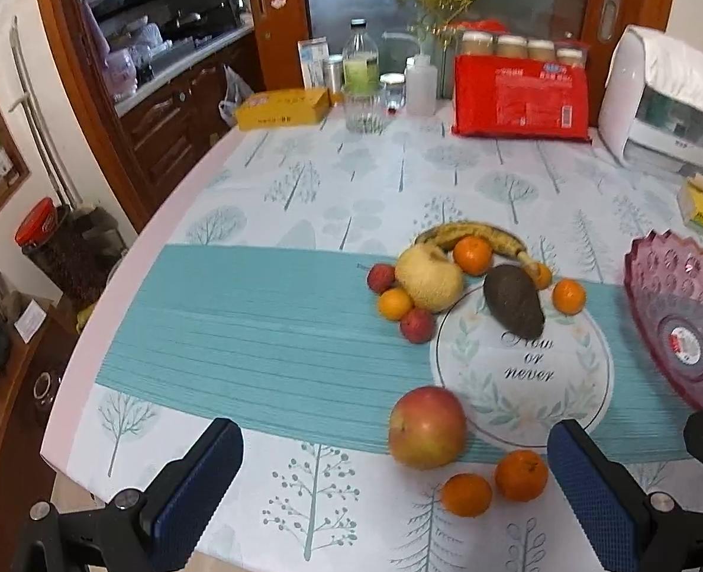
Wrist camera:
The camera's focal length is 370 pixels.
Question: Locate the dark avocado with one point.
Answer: (513, 300)

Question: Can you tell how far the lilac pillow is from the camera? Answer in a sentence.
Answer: I can't see the lilac pillow here.

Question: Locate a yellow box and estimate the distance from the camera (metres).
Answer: (282, 108), 0.666 m

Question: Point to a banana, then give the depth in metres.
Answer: (499, 238), 0.397 m

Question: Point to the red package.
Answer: (521, 96)

